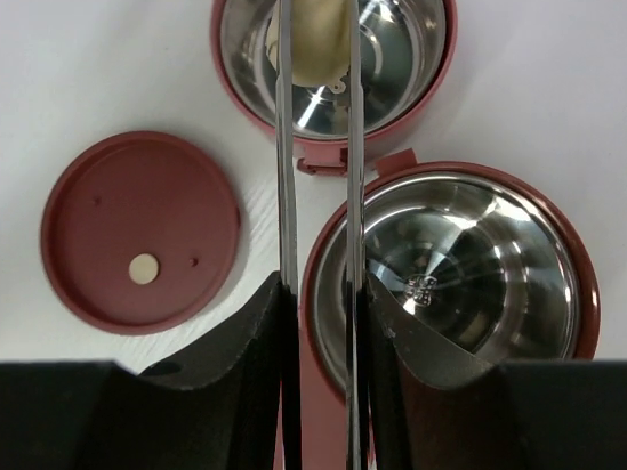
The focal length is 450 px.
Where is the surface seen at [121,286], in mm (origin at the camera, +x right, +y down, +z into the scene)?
(-136, 37, 321)

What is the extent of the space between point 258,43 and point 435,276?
0.655ft

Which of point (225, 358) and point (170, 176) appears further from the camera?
point (170, 176)

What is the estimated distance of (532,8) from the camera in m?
0.300

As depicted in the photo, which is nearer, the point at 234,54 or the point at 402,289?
the point at 234,54

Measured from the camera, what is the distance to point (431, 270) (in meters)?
0.300

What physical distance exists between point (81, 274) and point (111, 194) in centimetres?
6.1

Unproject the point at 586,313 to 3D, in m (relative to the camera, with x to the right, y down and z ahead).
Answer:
(0.129, 0.037, 0.207)

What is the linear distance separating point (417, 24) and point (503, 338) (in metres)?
0.200

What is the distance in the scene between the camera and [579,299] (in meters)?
0.211

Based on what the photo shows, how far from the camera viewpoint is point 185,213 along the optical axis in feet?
1.046

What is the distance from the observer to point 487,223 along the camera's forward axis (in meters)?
0.256

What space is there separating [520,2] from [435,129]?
10.7cm

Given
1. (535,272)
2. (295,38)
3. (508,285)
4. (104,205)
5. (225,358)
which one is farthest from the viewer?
(104,205)

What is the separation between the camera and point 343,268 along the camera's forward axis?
24.0 centimetres

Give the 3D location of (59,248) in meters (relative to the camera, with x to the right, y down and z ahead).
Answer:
(-0.183, 0.009, 0.327)

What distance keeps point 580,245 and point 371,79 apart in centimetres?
16.8

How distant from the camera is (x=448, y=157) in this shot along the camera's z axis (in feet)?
1.004

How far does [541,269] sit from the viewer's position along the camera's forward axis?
0.235 metres

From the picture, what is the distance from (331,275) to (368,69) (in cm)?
15.1

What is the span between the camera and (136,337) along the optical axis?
12.93 inches

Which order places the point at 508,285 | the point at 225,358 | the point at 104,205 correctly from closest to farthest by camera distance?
the point at 225,358
the point at 508,285
the point at 104,205
